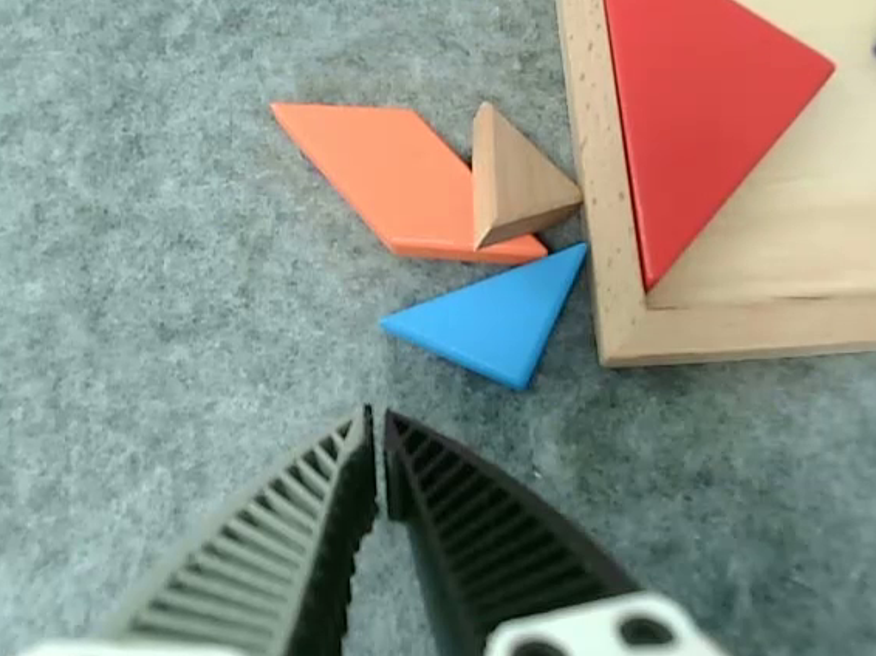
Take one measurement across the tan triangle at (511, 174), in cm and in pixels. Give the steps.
Actual size ≈ 2.0 cm
Edges: (472, 175), (563, 173)
Size in the image = √((563 − 472)² + (175 − 173)²) = 91 px
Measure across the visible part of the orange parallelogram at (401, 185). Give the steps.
Actual size ≈ 2.7 cm
Edges: (363, 222), (447, 143)
Size in the image = √((447 − 363)² + (222 − 143)²) = 115 px
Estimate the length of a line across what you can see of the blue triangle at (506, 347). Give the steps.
Actual size ≈ 2.5 cm
Edges: (481, 280), (522, 389)
Size in the image = √((522 − 481)² + (389 − 280)²) = 116 px
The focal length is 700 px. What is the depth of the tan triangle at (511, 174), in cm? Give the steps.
Distance = focal length × actual size ÷ size in the image = 700 × 2.0 ÷ 91 = 15.4 cm
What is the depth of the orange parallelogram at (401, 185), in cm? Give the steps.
Distance = focal length × actual size ÷ size in the image = 700 × 2.7 ÷ 115 = 16.4 cm
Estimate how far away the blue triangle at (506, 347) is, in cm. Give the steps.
Distance = focal length × actual size ÷ size in the image = 700 × 2.5 ÷ 116 = 15.1 cm
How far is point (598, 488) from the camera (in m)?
0.15
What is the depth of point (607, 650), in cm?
7.0
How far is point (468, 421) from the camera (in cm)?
15.2
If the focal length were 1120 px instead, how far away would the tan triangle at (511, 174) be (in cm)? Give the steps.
Distance = focal length × actual size ÷ size in the image = 1120 × 2.0 ÷ 91 = 24.6 cm
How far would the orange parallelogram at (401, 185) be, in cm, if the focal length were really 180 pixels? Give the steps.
Distance = focal length × actual size ÷ size in the image = 180 × 2.7 ÷ 115 = 4.2 cm
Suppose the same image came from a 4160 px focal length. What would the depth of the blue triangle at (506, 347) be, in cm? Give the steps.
Distance = focal length × actual size ÷ size in the image = 4160 × 2.5 ÷ 116 = 89.7 cm
